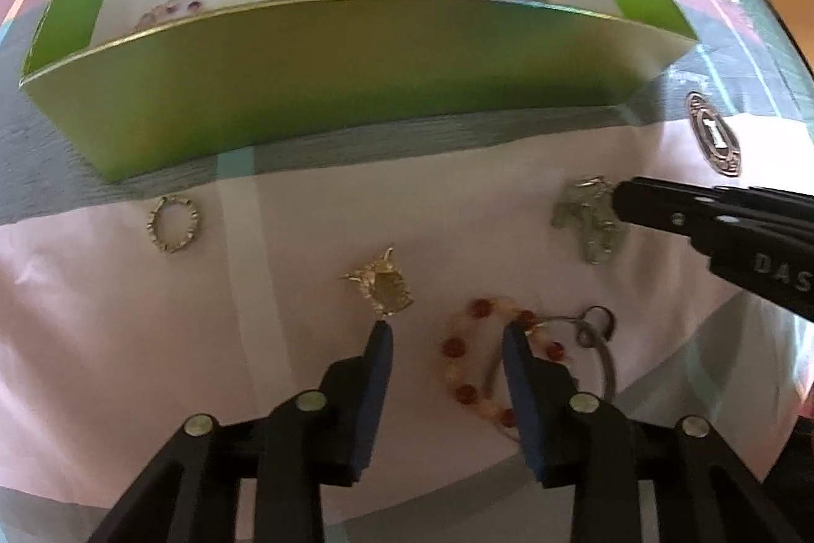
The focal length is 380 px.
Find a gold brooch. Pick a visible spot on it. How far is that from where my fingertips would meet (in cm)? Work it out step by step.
Where the fingertips would meet: at (445, 333), depth ≈ 13.1 cm
Gold brooch: at (378, 280), depth ≈ 13.7 cm
Ahead = object depth − fingertip depth = 13.7 − 13.1 = 0.6 cm
Right of the fingertips ≈ -2.4 cm
Down from the fingertips ≈ -1.8 cm
Distance = √(ahead² + right² + down²) = √(0.6² + (-2.4)² + (-1.8)²) = 3.1 cm
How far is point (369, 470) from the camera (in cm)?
11.7
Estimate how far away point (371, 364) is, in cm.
9.2
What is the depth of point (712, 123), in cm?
26.2
